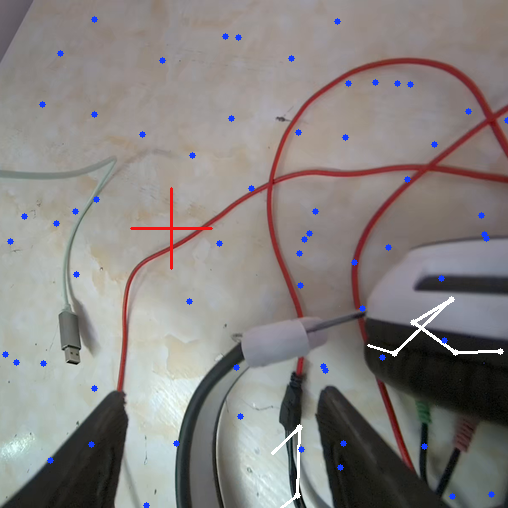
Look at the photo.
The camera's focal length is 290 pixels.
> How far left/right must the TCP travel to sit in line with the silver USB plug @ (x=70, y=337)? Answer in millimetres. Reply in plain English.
About 133mm left.
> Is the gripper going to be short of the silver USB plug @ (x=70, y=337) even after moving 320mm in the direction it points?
No
